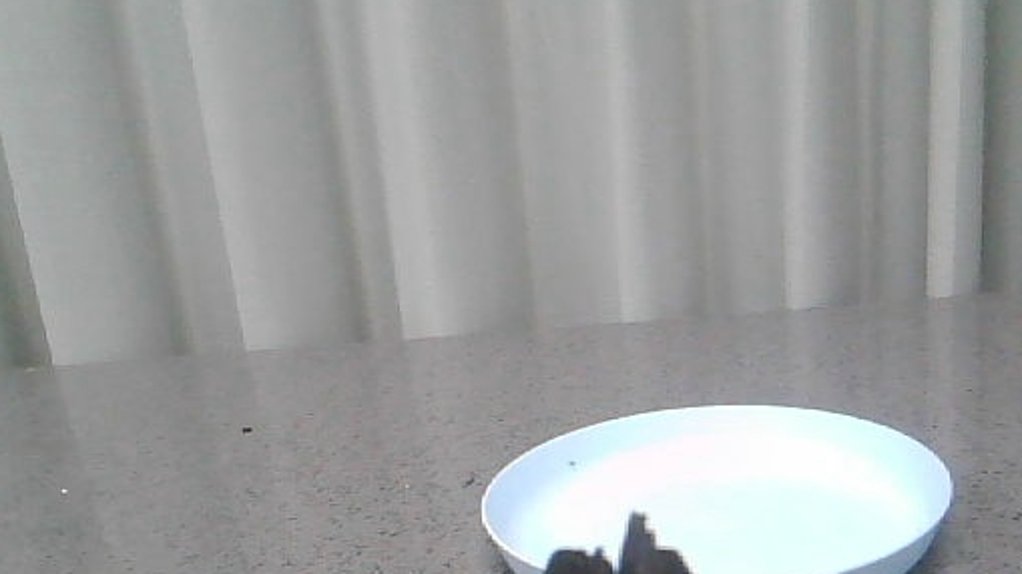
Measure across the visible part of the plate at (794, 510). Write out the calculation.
Real size ≈ 17.4 cm
Edges: (482, 516), (942, 516)
Size in pixels = 942 - 482 = 460 px
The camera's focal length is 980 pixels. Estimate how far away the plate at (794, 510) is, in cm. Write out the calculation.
Distance from the camera = focal length × real size / size in pixels = 980 × 17.4 / 460 = 37.1 cm
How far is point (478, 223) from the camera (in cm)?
76.1
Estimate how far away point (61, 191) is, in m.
0.757
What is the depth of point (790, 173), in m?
0.742
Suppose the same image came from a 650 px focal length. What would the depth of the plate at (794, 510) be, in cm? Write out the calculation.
Distance from the camera = focal length × real size / size in pixels = 650 × 17.4 / 460 = 24.6 cm
